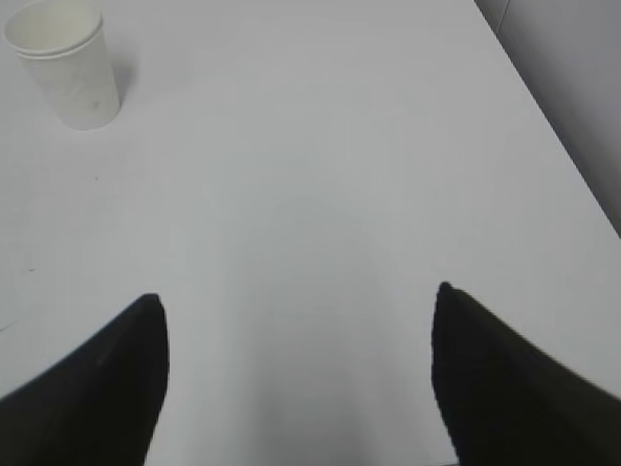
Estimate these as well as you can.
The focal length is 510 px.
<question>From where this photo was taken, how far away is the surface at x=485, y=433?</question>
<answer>Somewhere near 3.7 inches.</answer>
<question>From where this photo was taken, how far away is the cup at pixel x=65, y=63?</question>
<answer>Somewhere near 15.2 inches.</answer>
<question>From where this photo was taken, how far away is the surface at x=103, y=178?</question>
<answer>Somewhere near 16.5 inches.</answer>
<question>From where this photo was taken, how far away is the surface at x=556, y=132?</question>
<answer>Somewhere near 20.9 inches.</answer>
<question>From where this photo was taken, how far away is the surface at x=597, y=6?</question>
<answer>Somewhere near 17.7 inches.</answer>
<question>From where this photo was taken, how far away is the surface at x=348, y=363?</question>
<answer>Somewhere near 13.1 inches.</answer>
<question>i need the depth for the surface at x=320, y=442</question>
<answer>It's roughly 12.1 inches from the lens.</answer>
